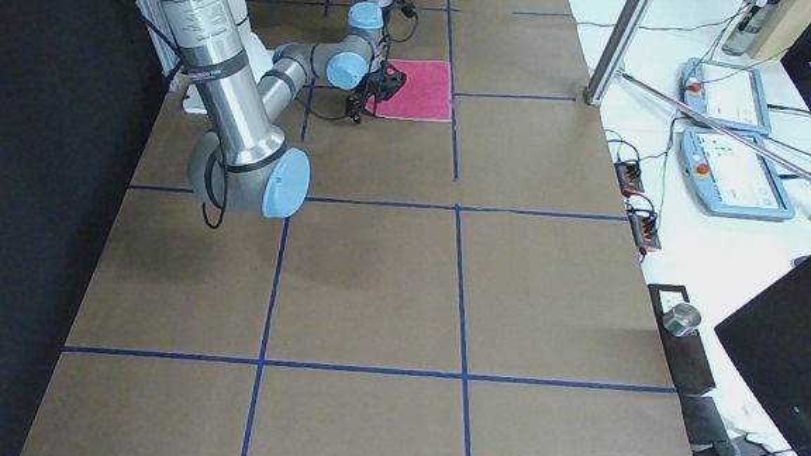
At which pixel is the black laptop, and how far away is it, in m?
(769, 339), 0.882 m
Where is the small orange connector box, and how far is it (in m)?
(628, 172), 1.377 m
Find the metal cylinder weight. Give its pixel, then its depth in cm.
(680, 320), 107.6 cm
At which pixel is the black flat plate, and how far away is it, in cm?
(687, 356), 106.6 cm
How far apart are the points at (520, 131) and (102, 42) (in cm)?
108.6
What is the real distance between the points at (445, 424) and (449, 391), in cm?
6.0
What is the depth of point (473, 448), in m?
0.931
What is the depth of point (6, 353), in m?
1.014
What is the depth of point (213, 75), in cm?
72.0
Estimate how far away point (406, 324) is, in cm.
106.6
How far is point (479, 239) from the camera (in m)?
1.183
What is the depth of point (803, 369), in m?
0.824
